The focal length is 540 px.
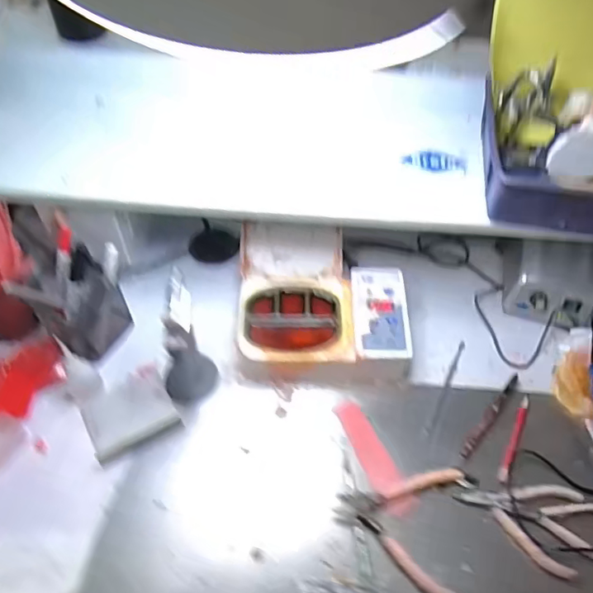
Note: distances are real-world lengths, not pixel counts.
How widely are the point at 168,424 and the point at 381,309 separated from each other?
0.267m

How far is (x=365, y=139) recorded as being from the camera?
0.703 meters

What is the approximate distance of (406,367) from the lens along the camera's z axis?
0.629 m

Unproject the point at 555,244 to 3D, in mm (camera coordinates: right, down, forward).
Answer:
(325, -65, 672)

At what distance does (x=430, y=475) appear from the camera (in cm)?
54.8

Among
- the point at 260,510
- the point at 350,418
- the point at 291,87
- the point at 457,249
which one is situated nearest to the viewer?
the point at 260,510

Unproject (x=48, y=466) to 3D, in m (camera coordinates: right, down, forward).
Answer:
(-0.254, 0.174, 0.549)

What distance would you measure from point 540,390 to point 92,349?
53.2cm

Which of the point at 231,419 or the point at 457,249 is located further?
the point at 457,249

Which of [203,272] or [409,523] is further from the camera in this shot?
[203,272]

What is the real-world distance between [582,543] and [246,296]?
0.422 m

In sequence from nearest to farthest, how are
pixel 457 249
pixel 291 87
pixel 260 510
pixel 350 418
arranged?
pixel 260 510 → pixel 350 418 → pixel 291 87 → pixel 457 249

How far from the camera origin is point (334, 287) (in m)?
0.642

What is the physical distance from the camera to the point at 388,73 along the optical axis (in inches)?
26.26

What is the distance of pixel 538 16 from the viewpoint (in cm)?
55.7

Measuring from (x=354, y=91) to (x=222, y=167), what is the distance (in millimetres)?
193

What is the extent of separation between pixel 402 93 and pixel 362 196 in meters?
0.138

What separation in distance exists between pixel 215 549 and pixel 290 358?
0.201m

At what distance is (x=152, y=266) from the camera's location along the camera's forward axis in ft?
2.335

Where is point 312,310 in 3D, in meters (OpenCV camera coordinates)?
(0.019, 0.016, 0.626)

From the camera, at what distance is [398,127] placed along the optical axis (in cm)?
69.1

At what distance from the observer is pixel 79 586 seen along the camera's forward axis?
49.6cm

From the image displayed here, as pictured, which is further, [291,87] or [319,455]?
[291,87]
